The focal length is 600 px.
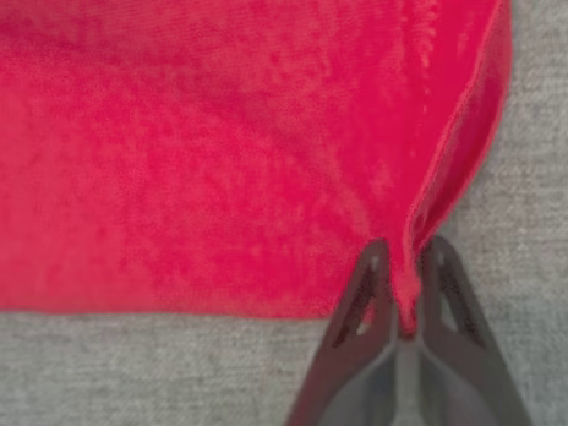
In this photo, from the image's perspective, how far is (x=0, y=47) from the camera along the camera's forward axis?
0.390ft

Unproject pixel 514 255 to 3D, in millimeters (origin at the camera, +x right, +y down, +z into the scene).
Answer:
(36, 7, 91)

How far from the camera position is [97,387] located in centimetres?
11.5

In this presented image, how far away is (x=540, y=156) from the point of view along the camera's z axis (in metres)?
0.09

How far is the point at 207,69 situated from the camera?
106mm

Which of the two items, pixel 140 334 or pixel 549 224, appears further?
pixel 140 334

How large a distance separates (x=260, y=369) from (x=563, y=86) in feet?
0.22

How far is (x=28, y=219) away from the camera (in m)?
0.12

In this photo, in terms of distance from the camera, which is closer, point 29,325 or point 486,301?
point 486,301

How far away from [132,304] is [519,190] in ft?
0.23

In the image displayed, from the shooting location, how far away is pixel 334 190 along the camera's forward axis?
99mm

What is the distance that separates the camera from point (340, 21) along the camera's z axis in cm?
9.9

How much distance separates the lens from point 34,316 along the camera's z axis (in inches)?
4.65

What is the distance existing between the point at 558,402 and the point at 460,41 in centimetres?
5.9

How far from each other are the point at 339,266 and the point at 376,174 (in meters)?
0.02

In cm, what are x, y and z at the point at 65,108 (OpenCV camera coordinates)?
(-3.8, -1.9, 11.5)

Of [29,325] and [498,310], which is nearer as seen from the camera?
[498,310]

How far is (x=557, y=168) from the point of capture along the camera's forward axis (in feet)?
0.29

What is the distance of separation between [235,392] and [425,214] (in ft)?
0.15

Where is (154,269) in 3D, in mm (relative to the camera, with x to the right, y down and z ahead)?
(-22, 10, 109)

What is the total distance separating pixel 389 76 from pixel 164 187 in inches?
1.70
